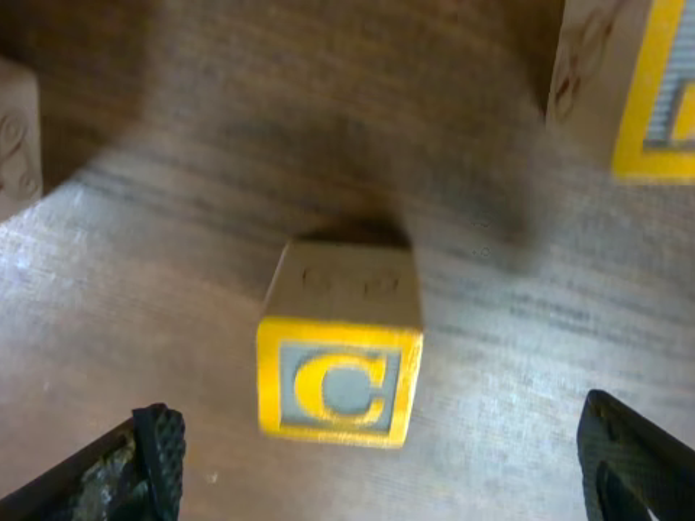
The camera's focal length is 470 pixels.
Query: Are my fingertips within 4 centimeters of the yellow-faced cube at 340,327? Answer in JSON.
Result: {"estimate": true}
